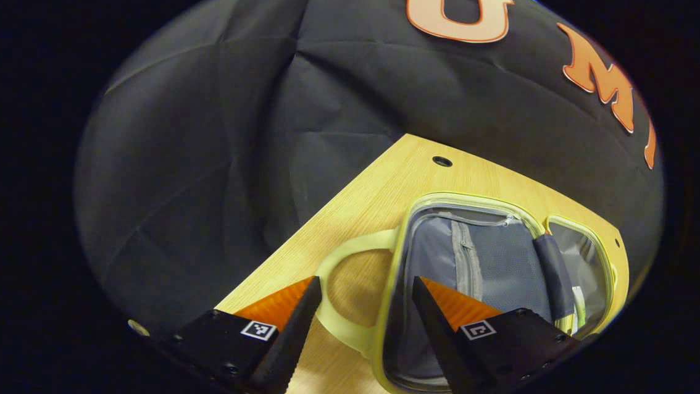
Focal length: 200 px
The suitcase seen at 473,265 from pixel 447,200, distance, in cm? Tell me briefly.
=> Taking depth into account, the suitcase seen at 473,265 and pixel 447,200 are 10.9 cm apart.
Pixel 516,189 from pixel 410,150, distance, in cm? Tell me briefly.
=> Taking depth into account, pixel 516,189 and pixel 410,150 are 34.5 cm apart.
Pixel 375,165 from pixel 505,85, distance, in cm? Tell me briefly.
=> Taking depth into account, pixel 375,165 and pixel 505,85 are 45.5 cm apart.
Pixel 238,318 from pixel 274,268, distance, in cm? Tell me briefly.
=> Taking depth into account, pixel 238,318 and pixel 274,268 are 15.6 cm apart.
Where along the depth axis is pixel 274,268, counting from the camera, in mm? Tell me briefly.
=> Along the camera's viewing axis, pixel 274,268 is 216 mm out.
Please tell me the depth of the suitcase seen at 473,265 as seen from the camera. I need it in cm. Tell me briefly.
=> The camera is separated from the suitcase seen at 473,265 by 19.6 cm.
